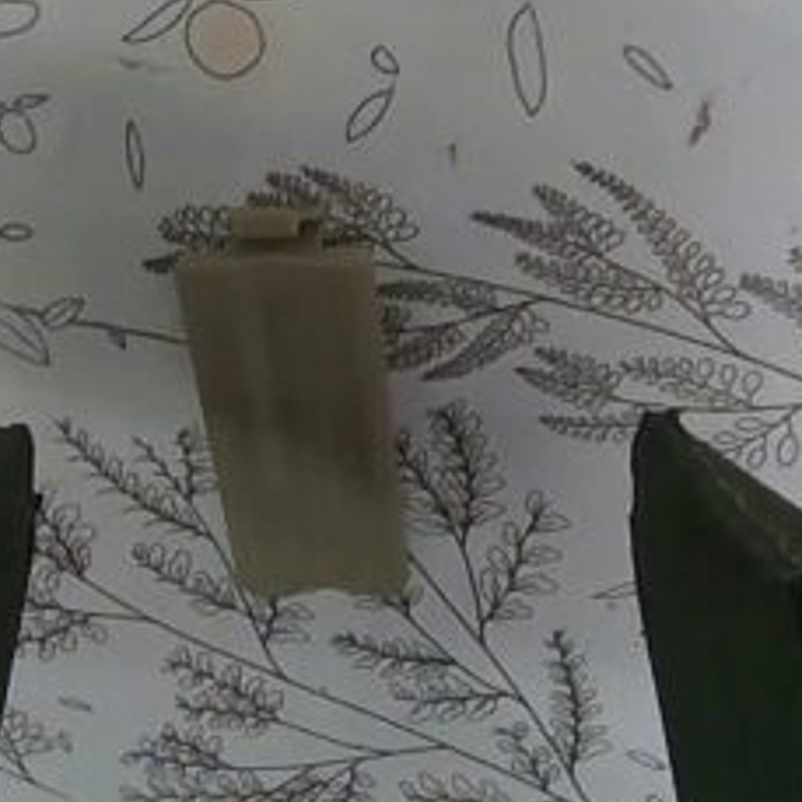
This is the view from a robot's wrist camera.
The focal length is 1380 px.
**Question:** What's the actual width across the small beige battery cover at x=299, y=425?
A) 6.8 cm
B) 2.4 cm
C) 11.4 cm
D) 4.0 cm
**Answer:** B)

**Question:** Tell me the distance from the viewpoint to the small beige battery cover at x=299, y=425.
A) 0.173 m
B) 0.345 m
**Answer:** A)

